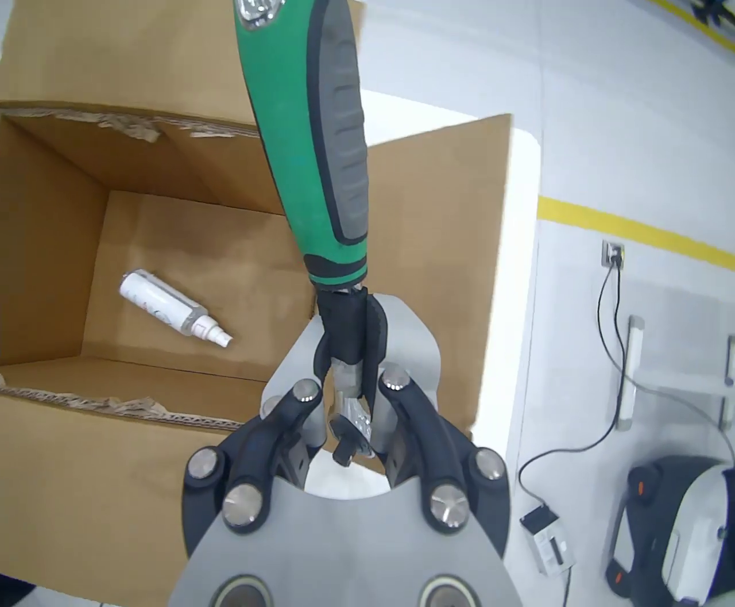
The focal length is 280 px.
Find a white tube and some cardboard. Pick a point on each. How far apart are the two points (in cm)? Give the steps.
White tube: pixel (141, 287), depth ≈ 30.9 cm
Cardboard: pixel (95, 203), depth ≈ 32.3 cm
Gap across the image ≈ 13.3 cm
Depth gap = 32.3 - 30.9 = 1.4 cm
Total distance = √(gap across the image² + depth gap²) = √(13.3² + 1.4²) = 13.4 cm
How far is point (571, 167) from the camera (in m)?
1.138
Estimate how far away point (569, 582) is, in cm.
97.2
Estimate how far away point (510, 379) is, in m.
0.407
